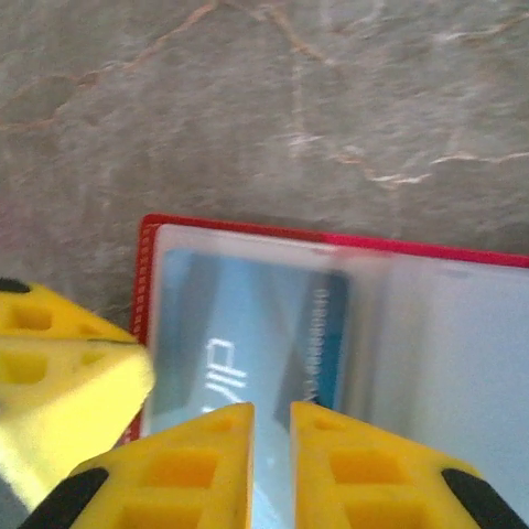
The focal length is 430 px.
I'm teleoperating. How do I nudge the gripper in its own frame to get to the blue card in centimetres? No need to be exact.
=> 1 left, 1 up, 2 forward
